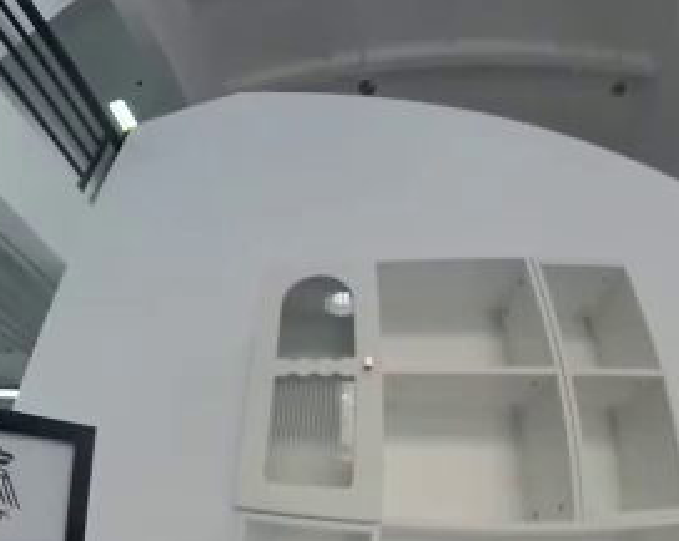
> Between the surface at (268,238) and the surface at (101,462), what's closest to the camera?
the surface at (101,462)
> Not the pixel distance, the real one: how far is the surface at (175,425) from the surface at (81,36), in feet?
12.8 ft
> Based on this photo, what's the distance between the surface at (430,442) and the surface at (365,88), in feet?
14.9 ft
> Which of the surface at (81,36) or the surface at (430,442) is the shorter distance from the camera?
the surface at (430,442)
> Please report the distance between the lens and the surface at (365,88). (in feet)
15.3 ft
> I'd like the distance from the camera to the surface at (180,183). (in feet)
6.1 ft
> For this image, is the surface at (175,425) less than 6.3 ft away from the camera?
yes
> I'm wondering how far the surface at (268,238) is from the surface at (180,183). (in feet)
2.3 ft
